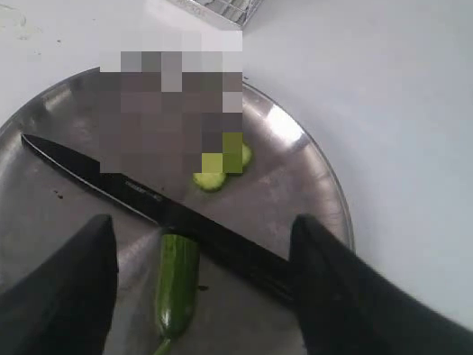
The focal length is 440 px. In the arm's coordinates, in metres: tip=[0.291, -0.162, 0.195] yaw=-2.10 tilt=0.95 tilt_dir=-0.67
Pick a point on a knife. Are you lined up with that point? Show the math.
Knife: at (265, 269)
Spot straight below the gripper: (140, 344)
Offset right in the picture ~ 0.080 m
Offset up in the picture ~ 0.047 m
Picture right, in the arm's axes = (cos(yaw), sin(yaw)) = (cos(-2.10), sin(-2.10)) = (-0.505, -0.863)
Picture up, in the arm's axes = (-sin(yaw), cos(yaw)) = (0.863, -0.505)
Move = offset right * picture right + offset up * picture up = 0.080 * (-0.505, -0.863) + 0.047 * (0.863, -0.505) = (0.000, -0.093) m
Goal = tip + move = (0.291, -0.162) + (0.000, -0.093) = (0.291, -0.255) m
Distance to move = sqrt(0.000**2 + (-0.093)**2) = 0.093 m
Lined up (within 0.02 m)? 0.093 >= 0.02, so no
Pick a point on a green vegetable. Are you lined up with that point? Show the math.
Green vegetable: at (177, 287)
Spot straight below the gripper: (140, 344)
Offset right in the picture ~ 0.018 m
Offset up in the picture ~ 0.029 m
Picture right, in the arm's axes = (cos(yaw), sin(yaw)) = (cos(-2.10), sin(-2.10)) = (-0.505, -0.863)
Picture up, in the arm's axes = (-sin(yaw), cos(yaw)) = (0.863, -0.505)
Move = offset right * picture right + offset up * picture up = 0.018 * (-0.505, -0.863) + 0.029 * (0.863, -0.505) = (0.016, -0.030) m
Goal = tip + move = (0.291, -0.162) + (0.016, -0.030) = (0.307, -0.192) m
Distance to move = sqrt(0.016**2 + (-0.030)**2) = 0.034 m
Lined up (within 0.02 m)? 0.034 >= 0.02, so no
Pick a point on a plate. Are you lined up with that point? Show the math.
Plate: at (21, 209)
Spot straight below the gripper: (140, 344)
Offset right in the picture ~ -0.085 m
Offset up in the picture ~ 0.079 m
Picture right, in the arm's axes = (cos(yaw), sin(yaw)) = (cos(-2.10), sin(-2.10)) = (-0.505, -0.863)
Picture up, in the arm's axes = (-sin(yaw), cos(yaw)) = (0.863, -0.505)
Move = offset right * picture right + offset up * picture up = -0.085 * (-0.505, -0.863) + 0.079 * (0.863, -0.505) = (0.111, 0.033) m
Goal = tip + move = (0.291, -0.162) + (0.111, 0.033) = (0.402, -0.129) m
Distance to move = sqrt(0.111**2 + 0.033**2) = 0.116 m
Lined up (within 0.02 m)? 0.116 >= 0.02, so no
